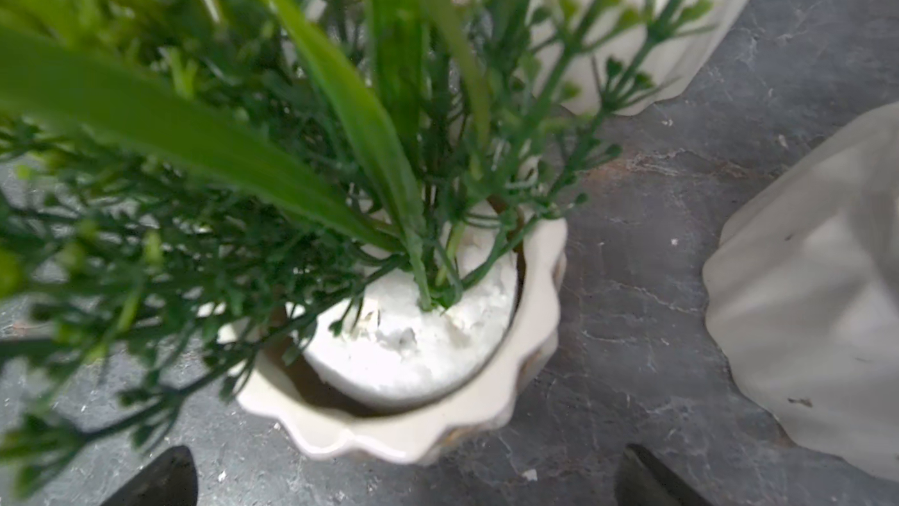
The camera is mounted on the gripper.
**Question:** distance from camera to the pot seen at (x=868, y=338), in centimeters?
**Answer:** 9.2

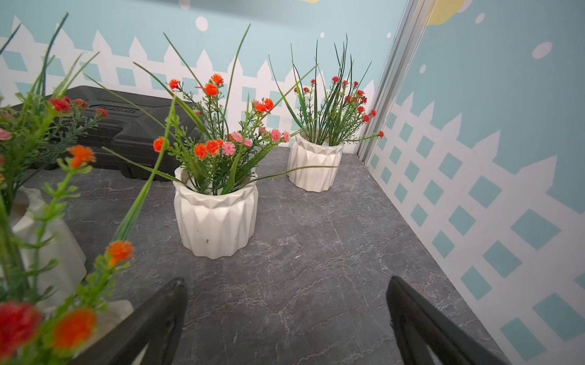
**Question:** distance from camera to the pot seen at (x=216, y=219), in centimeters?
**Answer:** 20.1

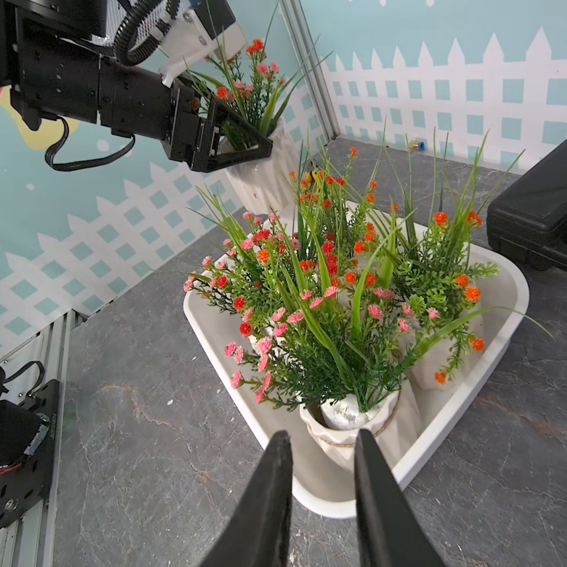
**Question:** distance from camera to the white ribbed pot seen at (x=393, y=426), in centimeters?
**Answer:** 22.7

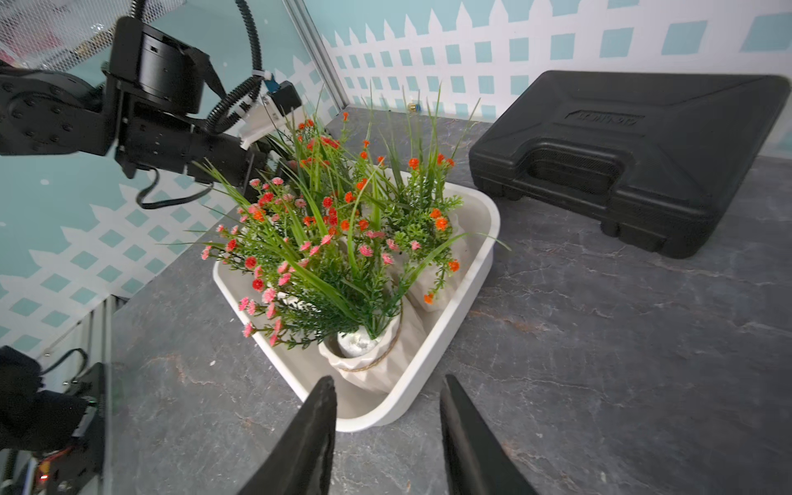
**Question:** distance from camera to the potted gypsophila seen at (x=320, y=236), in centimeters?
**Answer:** 21.6

